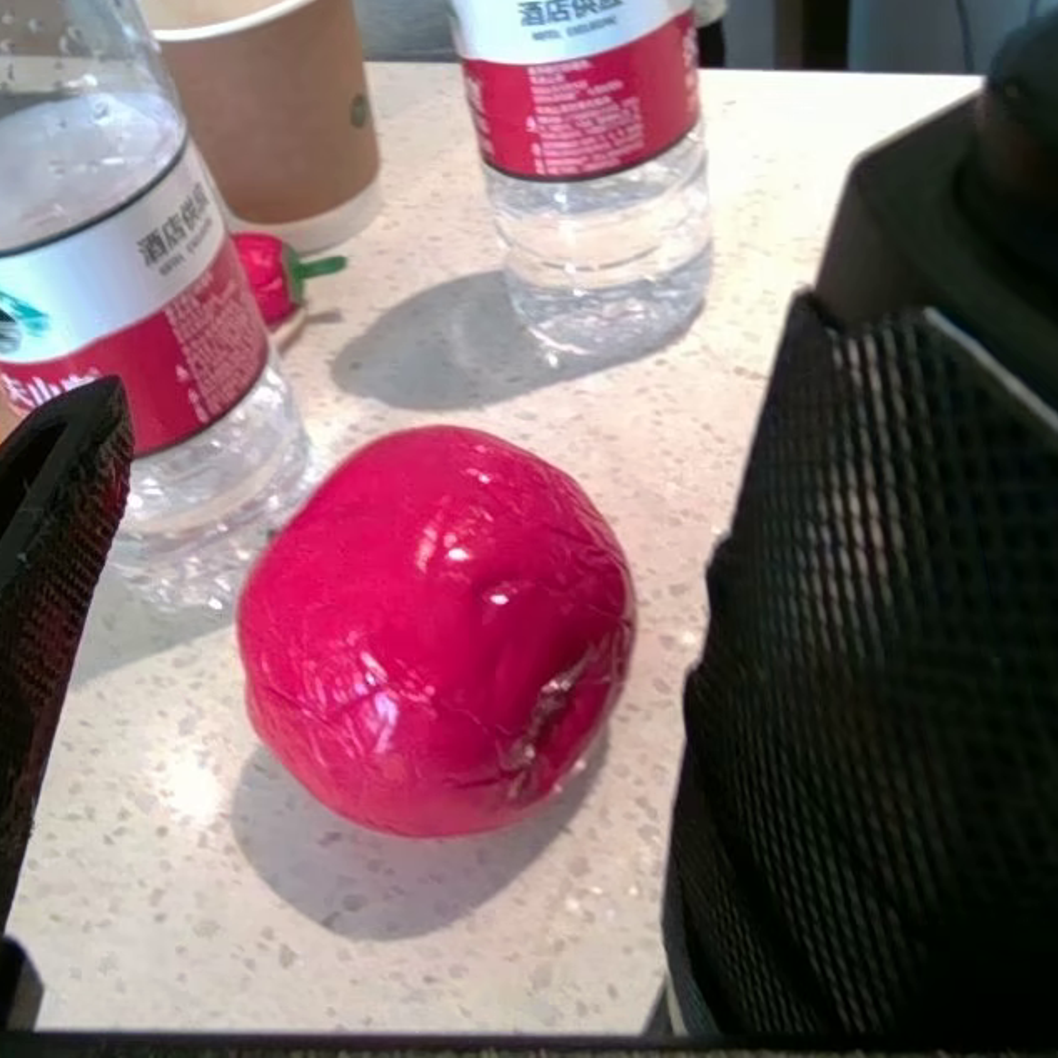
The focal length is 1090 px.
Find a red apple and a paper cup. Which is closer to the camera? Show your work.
Red apple: pixel (433, 634), depth: about 18.9 cm
Paper cup: pixel (269, 72), depth: about 35.9 cm
Compare the depths: 18.9 < 35.9
Closer: red apple
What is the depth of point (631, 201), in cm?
29.6
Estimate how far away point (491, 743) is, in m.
0.191
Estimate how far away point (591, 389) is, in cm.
32.4
